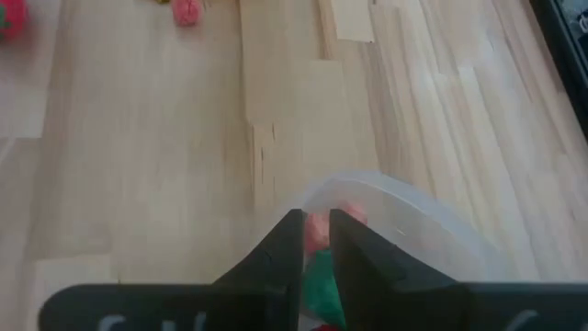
Question: Which one is more distant from the lens: point x=102, y=252 or point x=508, y=223?
A: point x=508, y=223
B: point x=102, y=252
Answer: A

Question: Estimate depth: point x=512, y=136.
A: 314 mm
B: 649 mm
C: 1342 mm
Answer: A

Question: Point x=277, y=248 vs point x=412, y=70: is the first one nearer the camera?
A: Yes
B: No
Answer: A

Question: Any idea how far point x=512, y=136 is from point x=444, y=129?
A: 87 mm
B: 50 mm
C: 152 mm
D: 28 mm
Answer: A

Question: Work out how far point x=511, y=165 is from point x=102, y=252.
A: 787 mm
B: 365 mm
Answer: B

Question: Tell me the distance from the camera to point x=511, y=165.
A: 142 mm
B: 641 mm
C: 301 mm
Answer: C

Question: Please compute the straight-line distance between point x=277, y=248 and point x=412, y=70.
A: 151 mm
B: 1054 mm
C: 552 mm
D: 289 mm
Answer: D

